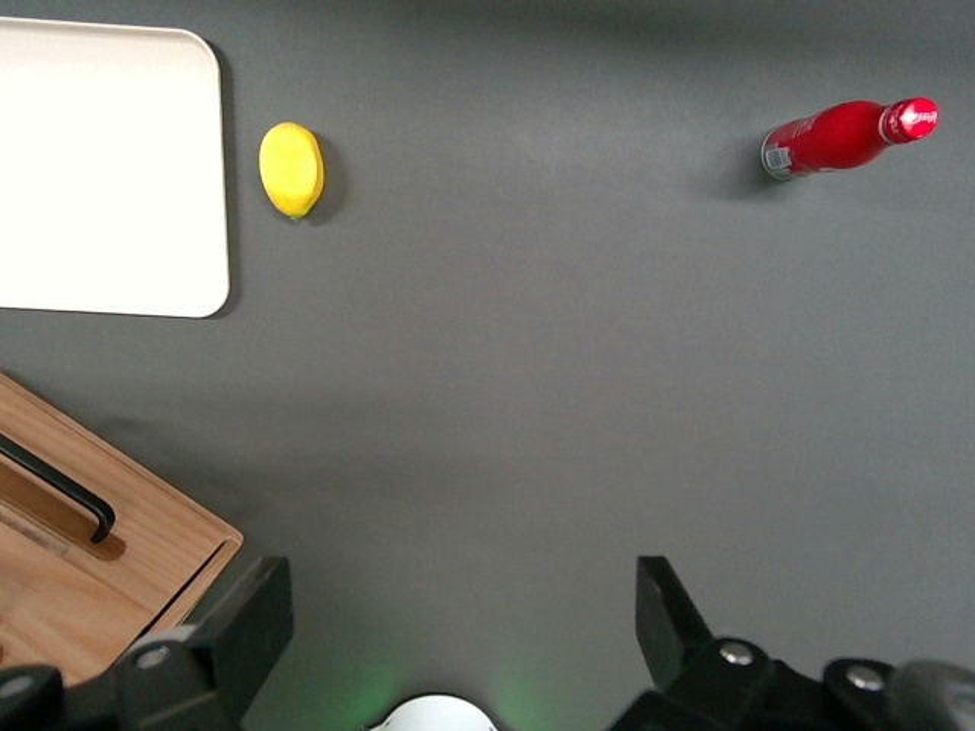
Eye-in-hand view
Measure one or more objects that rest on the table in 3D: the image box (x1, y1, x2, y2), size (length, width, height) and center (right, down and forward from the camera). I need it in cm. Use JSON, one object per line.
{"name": "red bottle", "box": [762, 97, 938, 180], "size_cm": [4.7, 4.2, 18.7], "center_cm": [28.3, -18.7, 48.4]}

